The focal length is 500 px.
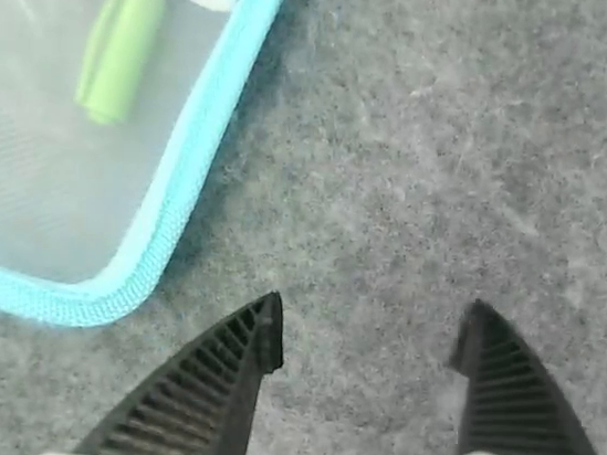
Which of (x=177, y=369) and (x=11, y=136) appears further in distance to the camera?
(x=11, y=136)

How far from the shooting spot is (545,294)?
17.8 cm

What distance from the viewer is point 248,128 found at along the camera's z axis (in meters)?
0.167

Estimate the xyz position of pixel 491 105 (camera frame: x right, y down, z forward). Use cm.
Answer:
(6.8, -4.4, 17.8)

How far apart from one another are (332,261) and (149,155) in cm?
6.9

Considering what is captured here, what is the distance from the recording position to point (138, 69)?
163 mm

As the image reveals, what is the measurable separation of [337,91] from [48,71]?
0.301 ft

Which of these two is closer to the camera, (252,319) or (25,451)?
(252,319)

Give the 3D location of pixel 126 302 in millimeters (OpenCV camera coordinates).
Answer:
(-54, 23, 156)

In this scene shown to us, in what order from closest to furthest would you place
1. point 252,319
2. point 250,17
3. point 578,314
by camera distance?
point 252,319 < point 250,17 < point 578,314

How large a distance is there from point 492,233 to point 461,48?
6.8 cm

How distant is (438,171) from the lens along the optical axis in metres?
0.174

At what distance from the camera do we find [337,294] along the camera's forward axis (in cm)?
16.9

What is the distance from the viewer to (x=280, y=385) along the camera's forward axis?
0.167 m

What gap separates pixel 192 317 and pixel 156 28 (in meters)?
0.094

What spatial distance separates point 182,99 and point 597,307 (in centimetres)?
16.4

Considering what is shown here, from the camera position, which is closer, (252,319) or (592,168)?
(252,319)

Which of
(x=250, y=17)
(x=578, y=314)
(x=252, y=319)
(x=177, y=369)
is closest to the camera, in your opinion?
(x=177, y=369)

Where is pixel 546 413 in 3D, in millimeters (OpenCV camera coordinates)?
(43, 33, 87)

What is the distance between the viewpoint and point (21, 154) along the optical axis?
159mm

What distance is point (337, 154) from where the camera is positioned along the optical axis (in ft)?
0.559

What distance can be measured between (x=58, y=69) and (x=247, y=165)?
2.54 inches

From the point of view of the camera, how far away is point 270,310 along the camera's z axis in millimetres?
123
